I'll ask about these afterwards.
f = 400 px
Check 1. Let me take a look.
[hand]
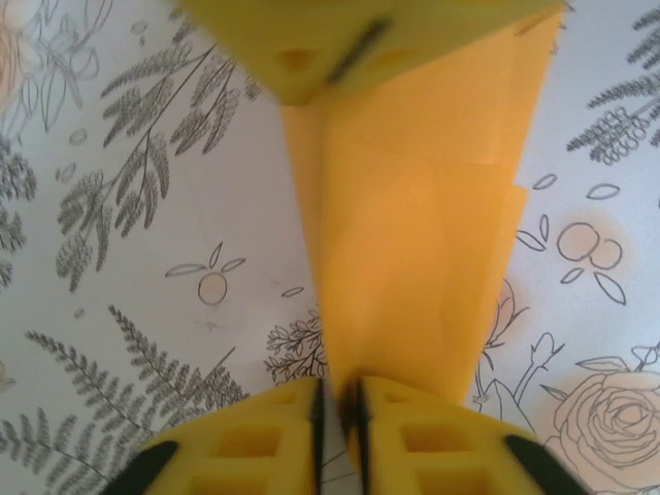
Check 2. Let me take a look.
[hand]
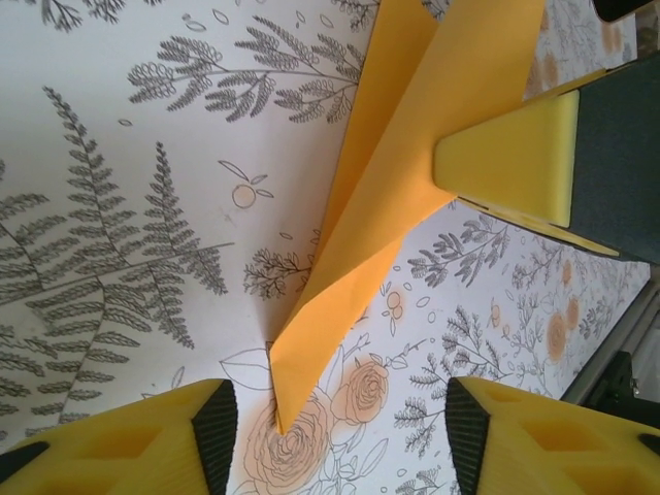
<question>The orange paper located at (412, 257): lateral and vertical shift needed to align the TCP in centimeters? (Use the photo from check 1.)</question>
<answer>1.6 to the right, 3.0 up</answer>
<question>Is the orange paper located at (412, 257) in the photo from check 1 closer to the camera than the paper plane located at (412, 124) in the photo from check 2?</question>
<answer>Yes</answer>
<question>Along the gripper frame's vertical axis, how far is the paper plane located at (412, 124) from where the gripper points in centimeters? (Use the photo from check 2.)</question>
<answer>5.2 up</answer>
